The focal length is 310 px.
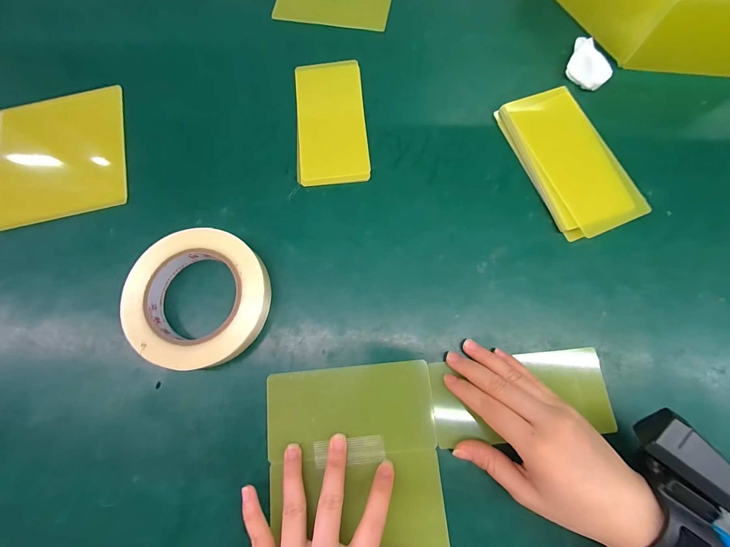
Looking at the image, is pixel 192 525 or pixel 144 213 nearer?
pixel 192 525

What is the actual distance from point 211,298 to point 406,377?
19.1cm

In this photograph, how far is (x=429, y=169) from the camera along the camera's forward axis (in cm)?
31.0

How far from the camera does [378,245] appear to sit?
295 mm

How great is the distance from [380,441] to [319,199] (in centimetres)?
22.3

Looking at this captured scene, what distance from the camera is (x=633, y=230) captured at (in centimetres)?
28.9

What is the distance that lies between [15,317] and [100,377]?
0.342 feet

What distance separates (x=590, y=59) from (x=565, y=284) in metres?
0.23

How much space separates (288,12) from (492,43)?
0.772ft

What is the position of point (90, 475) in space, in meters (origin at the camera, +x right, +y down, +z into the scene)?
(-0.224, 0.164, 0.254)

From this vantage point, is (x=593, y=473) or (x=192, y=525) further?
(x=192, y=525)

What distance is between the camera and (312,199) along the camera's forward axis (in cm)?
30.5

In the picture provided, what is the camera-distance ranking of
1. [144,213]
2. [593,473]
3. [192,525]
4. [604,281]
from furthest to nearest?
[144,213], [604,281], [192,525], [593,473]

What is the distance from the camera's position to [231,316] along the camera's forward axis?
262 mm

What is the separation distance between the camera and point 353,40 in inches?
13.66

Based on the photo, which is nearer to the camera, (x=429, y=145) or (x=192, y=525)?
(x=192, y=525)

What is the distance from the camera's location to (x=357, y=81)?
1.082ft

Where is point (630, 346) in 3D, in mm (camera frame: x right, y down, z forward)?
(224, 62, 263)

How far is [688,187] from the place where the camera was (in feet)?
0.96

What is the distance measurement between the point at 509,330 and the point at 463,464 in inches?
4.50

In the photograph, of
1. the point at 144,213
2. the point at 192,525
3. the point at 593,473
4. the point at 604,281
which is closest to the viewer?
the point at 593,473

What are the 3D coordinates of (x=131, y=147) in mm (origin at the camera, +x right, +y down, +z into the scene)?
(-243, -131, 324)

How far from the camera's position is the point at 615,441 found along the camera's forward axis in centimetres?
24.6
